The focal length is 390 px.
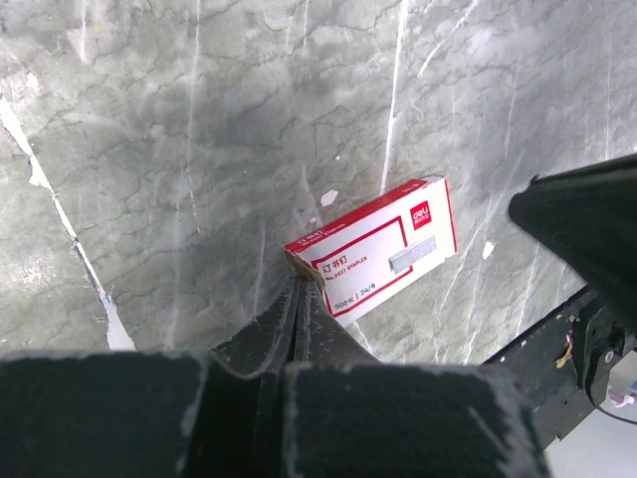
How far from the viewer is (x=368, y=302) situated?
15.9 centimetres

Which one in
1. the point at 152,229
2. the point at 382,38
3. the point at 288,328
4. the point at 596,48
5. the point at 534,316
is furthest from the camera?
the point at 534,316

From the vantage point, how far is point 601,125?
236mm

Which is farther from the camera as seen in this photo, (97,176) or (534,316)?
(534,316)

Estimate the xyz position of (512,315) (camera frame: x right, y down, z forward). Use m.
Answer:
(0.119, 0.045, 0.236)

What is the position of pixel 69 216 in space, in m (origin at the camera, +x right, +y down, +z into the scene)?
(-0.071, -0.007, 0.110)

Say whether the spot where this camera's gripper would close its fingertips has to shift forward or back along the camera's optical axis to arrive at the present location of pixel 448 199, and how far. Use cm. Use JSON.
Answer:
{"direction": "forward", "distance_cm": 1.9}

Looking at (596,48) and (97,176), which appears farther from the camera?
(596,48)

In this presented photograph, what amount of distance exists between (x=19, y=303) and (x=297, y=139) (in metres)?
0.099

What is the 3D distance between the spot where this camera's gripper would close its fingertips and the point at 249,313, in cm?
2.2

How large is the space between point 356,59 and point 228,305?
10.2cm

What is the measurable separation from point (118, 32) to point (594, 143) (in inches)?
10.25

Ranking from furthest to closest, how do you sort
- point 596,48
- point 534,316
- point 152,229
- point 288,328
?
point 534,316 > point 596,48 > point 152,229 > point 288,328

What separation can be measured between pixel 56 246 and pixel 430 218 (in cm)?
13.5

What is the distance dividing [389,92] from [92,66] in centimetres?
10.3

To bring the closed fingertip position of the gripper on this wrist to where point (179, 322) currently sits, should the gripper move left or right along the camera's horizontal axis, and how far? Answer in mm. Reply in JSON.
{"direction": "left", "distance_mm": 41}

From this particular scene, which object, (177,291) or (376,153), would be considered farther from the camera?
(376,153)

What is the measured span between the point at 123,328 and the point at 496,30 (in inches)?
7.67

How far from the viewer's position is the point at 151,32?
0.358ft

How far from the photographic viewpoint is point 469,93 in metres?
0.175

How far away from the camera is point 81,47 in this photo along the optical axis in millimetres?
102

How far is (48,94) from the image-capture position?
10.1 cm

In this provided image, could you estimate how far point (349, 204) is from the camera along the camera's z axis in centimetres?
15.7

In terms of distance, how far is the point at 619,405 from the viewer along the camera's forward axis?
34.7 cm

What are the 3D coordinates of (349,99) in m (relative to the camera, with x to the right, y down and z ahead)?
(0.012, -0.053, 0.146)

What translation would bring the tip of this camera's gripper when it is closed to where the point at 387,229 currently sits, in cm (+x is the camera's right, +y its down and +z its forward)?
(3.4, -2.2, 0.5)

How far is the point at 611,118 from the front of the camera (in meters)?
0.239
